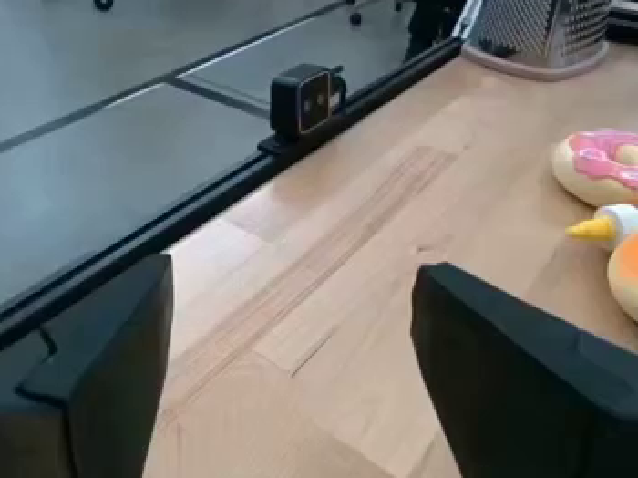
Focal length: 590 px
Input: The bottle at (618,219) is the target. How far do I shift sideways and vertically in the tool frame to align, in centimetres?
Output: It's 21.0 cm to the right and 8.9 cm down.
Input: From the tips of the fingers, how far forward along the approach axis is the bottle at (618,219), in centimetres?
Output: Looks like 22.0 cm.
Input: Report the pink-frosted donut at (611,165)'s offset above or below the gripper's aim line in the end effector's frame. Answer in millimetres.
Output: It's 75 mm down.
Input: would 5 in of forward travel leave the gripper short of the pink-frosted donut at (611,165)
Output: Yes
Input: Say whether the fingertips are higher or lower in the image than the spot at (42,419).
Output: The fingertips are higher in the image.
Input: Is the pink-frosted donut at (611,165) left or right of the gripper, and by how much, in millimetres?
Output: Roughly 237 mm to the right.
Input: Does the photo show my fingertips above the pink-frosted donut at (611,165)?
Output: No.
